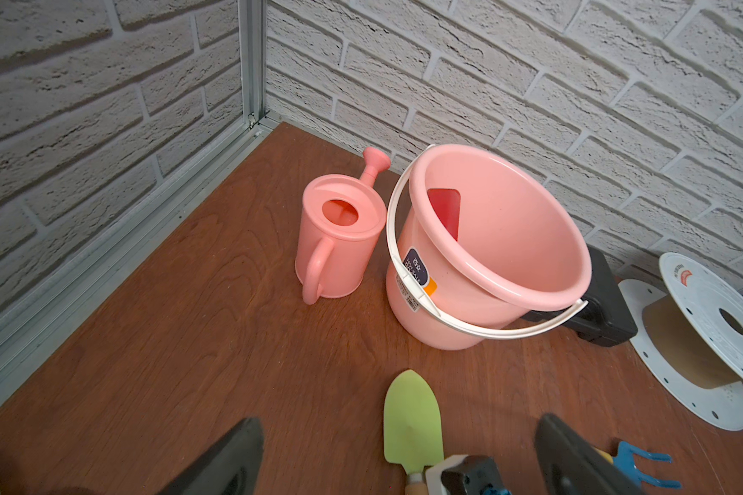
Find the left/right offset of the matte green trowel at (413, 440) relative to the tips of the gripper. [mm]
Right 15mm.
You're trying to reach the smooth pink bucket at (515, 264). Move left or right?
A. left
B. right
B
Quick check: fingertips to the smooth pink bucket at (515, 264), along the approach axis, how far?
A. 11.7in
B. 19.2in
A
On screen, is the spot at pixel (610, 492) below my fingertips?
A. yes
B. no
A
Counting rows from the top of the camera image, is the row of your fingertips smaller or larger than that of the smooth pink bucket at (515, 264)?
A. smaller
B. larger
B
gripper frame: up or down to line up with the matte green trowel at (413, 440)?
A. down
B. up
A
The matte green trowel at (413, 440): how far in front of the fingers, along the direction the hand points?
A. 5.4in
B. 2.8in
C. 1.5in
A
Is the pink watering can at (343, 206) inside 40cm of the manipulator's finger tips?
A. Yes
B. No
A
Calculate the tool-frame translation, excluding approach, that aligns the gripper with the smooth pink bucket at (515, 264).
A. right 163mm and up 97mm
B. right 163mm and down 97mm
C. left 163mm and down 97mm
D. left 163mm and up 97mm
B
